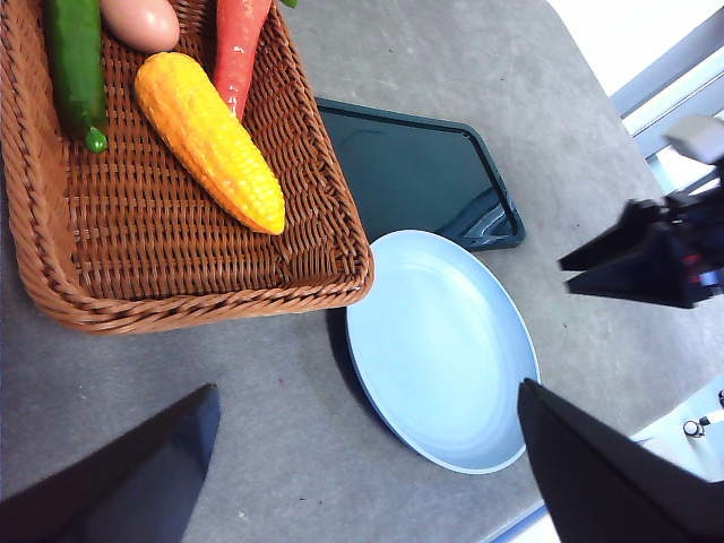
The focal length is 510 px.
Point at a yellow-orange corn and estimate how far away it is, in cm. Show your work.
Location: (179, 101)
Edge pixels: (150, 58), (273, 233)
Apparent span = √((273 - 150)² + (233 - 58)²) = 214 px
Real span ≈ 13.5 cm
Distance from the camera = focal length · real span / apparent span = 510 · 13.5 / 214 = 32.2 cm
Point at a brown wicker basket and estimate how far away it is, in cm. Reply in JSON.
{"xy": [127, 248], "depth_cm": 30.6}
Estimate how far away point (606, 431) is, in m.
0.093
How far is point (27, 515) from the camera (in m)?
0.071
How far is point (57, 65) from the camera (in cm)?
31.4
